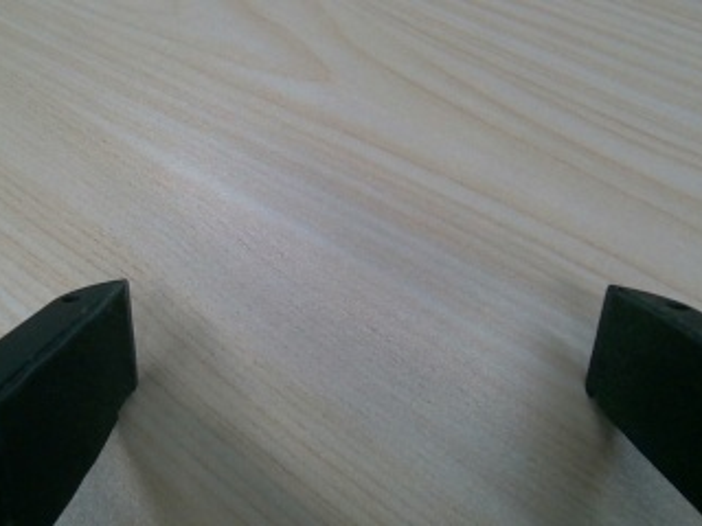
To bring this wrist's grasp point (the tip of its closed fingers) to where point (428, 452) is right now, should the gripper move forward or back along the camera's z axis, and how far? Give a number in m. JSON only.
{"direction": "back", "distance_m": 0.019}

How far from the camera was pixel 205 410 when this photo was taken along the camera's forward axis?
94mm

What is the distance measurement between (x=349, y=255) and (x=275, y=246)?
0.02 metres

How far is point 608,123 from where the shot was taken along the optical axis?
13.7 centimetres

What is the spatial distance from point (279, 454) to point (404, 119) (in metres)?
0.09

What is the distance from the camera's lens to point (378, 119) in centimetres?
13.2

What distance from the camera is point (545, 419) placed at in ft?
0.32

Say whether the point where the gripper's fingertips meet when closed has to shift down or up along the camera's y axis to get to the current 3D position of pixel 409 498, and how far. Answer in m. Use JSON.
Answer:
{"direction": "down", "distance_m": 0.038}

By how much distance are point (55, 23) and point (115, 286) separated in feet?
0.40

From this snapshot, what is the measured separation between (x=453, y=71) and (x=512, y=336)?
0.266 ft

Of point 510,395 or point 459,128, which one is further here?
point 459,128

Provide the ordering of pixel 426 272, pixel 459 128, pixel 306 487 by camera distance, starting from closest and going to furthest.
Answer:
pixel 306 487 < pixel 426 272 < pixel 459 128

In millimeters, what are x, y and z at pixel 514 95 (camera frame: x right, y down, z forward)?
(46, -48, 139)

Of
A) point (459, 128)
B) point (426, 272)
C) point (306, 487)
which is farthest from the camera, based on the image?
point (459, 128)

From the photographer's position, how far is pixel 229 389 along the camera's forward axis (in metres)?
0.10

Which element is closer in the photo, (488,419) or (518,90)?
(488,419)

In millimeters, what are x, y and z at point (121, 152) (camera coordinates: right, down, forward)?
(-61, -29, 122)

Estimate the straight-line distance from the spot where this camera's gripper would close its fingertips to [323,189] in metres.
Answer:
0.03

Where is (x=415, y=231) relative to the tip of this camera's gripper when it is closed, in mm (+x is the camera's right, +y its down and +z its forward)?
(16, -14, 4)

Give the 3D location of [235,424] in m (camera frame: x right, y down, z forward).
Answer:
(-0.023, 0.032, 0.094)

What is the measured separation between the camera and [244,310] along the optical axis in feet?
0.34

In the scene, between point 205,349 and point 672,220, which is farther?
point 672,220

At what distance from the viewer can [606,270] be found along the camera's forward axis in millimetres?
115

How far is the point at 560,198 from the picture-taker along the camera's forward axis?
0.12 metres

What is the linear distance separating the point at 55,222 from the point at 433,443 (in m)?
0.10

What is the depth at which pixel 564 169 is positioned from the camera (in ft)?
0.42

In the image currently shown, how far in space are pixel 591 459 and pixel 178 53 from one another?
0.15 metres
